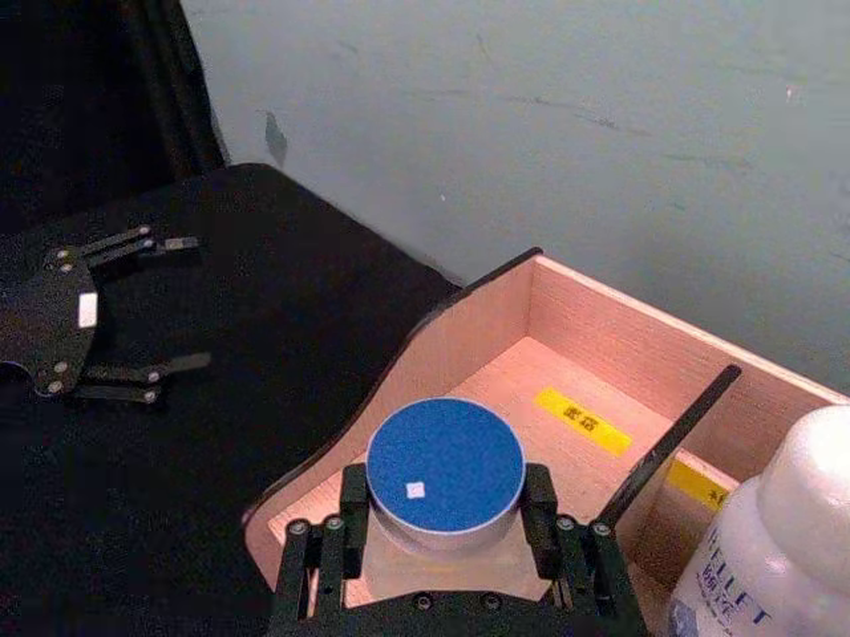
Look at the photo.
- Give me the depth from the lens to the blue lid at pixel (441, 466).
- 0.146 m
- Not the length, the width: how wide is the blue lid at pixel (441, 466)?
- 0.044 m
